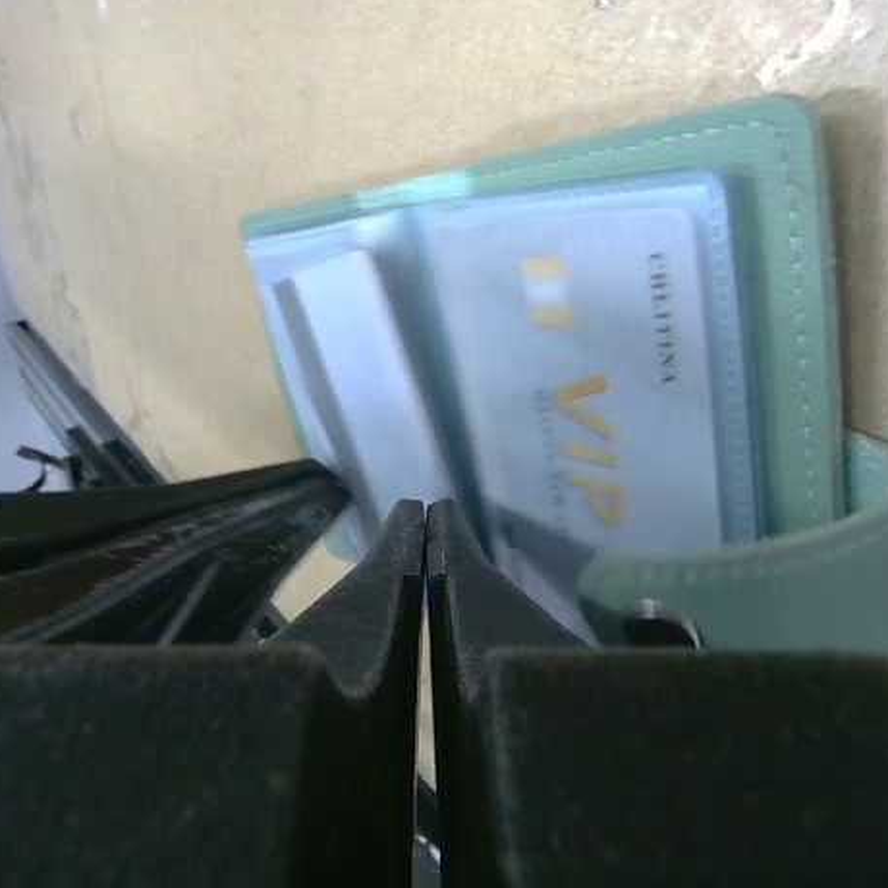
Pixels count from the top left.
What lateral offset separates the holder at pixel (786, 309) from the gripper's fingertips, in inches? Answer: That's 2 in to the right.
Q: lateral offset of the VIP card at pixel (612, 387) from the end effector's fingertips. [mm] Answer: 29 mm to the right, more or less.
